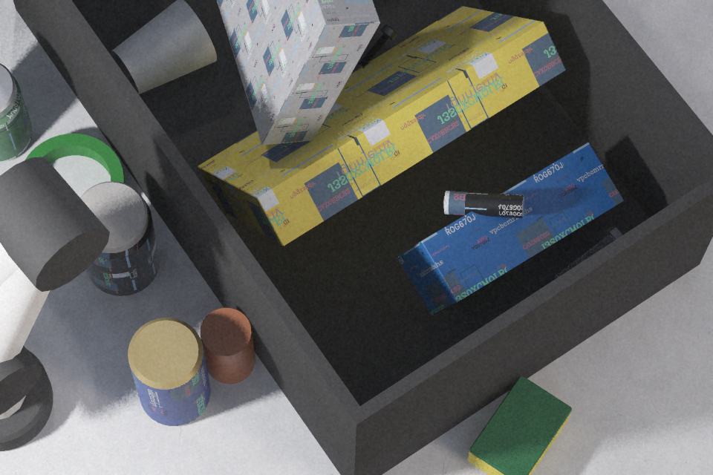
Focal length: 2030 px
[INFO] the can at (x=169, y=371) ↔ the box at (x=510, y=239) distance: 0.3m
[INFO] distance from camera to the box at (x=510, y=239): 1.8m
[INFO] measured depth of pixel (x=250, y=335): 1.8m
[INFO] camera depth of pixel (x=603, y=430): 1.9m
[INFO] the can at (x=169, y=371) depth (from camera): 1.8m
